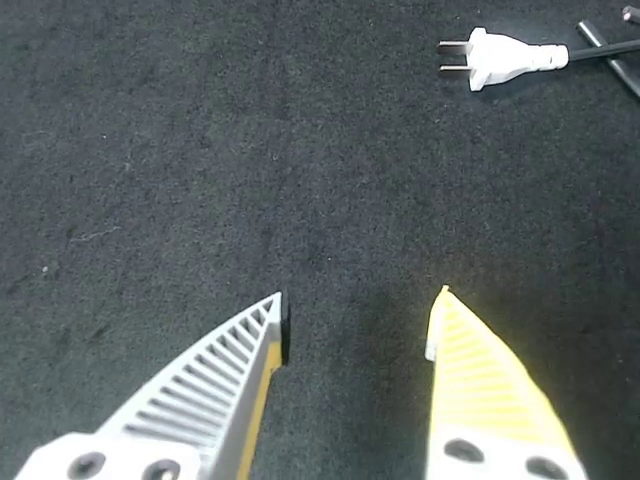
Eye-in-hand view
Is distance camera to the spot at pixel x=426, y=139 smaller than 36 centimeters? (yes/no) Yes
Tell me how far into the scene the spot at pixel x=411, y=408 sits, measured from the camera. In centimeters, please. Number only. 15.7
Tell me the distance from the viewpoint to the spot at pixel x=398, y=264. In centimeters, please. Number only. 17.2
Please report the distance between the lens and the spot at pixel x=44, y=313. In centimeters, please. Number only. 17.6
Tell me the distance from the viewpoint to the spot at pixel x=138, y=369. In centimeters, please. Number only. 16.7
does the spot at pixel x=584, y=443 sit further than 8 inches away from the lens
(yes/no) No
